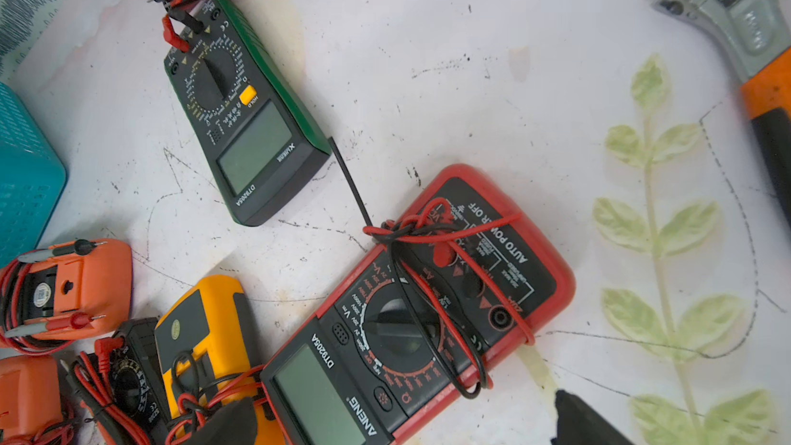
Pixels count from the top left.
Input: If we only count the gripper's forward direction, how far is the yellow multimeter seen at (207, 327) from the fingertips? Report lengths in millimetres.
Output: It's 107 millimetres.
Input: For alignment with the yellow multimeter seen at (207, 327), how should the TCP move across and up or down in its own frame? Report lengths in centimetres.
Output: The gripper should go 13.3 centimetres left and 6.6 centimetres down.
